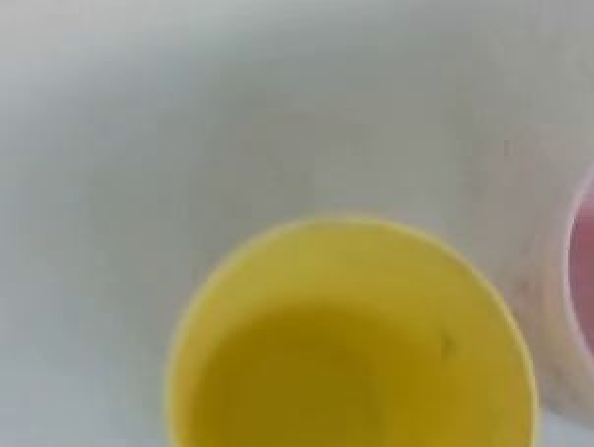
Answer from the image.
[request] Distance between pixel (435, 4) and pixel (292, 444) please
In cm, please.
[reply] 14.8 cm
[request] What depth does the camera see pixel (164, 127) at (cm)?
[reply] Roughly 36.6 cm.
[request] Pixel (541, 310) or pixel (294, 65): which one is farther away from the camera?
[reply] Pixel (294, 65) is further away.
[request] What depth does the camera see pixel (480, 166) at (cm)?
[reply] 37.6 cm.
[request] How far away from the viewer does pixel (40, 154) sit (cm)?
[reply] It's 36.0 cm away.
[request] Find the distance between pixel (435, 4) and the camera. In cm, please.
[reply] Depth: 38.6 cm.
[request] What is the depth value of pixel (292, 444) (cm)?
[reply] I'd say 34.3 cm.
